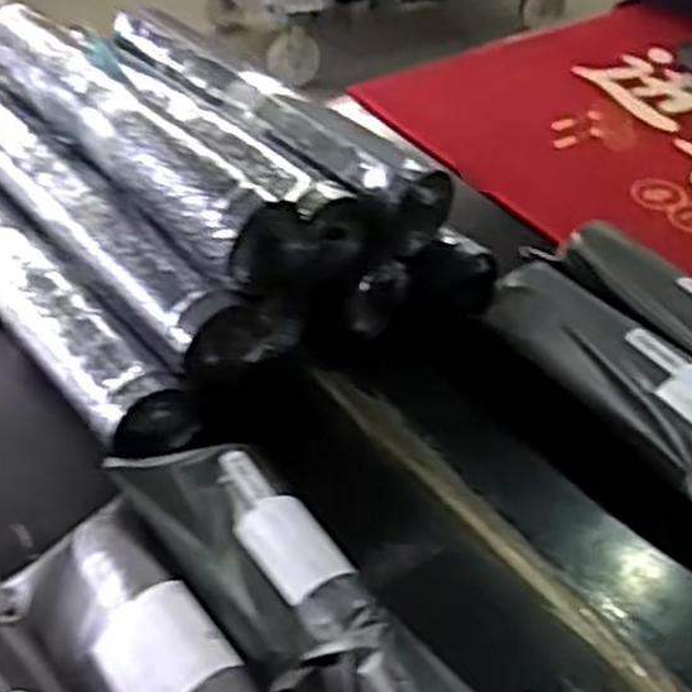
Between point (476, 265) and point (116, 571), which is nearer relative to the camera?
point (116, 571)

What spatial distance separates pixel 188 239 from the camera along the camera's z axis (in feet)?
3.08

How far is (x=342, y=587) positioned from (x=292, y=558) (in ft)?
0.16

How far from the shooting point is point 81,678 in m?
0.68

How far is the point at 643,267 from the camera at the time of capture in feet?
3.37

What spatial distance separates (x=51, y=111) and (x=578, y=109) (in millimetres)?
764

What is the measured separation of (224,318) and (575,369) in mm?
363

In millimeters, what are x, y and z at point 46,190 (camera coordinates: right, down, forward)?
(-340, -172, 1031)

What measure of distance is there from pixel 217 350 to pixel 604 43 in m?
0.98

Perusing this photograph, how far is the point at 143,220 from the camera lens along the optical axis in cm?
97.3

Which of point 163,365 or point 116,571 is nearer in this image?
point 116,571

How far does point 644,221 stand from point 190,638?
2.801ft

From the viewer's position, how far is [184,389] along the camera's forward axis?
2.922ft

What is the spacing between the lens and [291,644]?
0.70 m

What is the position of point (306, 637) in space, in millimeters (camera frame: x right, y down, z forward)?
(-32, 236, 703)

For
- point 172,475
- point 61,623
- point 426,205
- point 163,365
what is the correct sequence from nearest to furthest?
point 61,623 → point 172,475 → point 163,365 → point 426,205

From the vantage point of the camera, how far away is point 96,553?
72.9 cm

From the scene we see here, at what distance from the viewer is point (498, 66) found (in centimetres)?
150.8

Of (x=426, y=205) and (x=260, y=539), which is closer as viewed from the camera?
(x=260, y=539)

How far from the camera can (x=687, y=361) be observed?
2.973 feet

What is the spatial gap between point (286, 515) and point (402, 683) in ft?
0.61

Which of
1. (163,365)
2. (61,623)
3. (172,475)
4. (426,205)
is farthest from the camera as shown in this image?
(426,205)

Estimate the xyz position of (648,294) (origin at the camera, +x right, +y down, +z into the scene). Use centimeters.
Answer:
(31.5, -4.7, 100.2)
